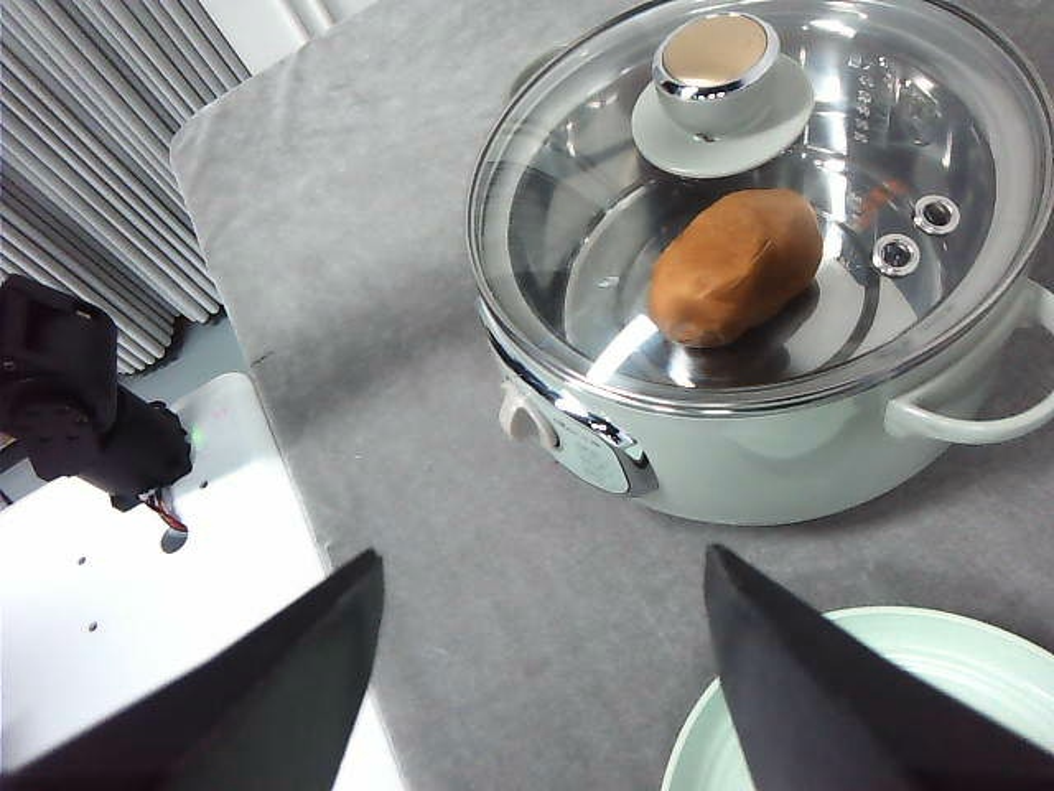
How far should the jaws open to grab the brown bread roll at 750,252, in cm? 5.9 centimetres.
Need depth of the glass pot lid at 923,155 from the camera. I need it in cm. 35.2 centimetres.
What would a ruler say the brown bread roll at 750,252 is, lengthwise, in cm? 9.1 centimetres.
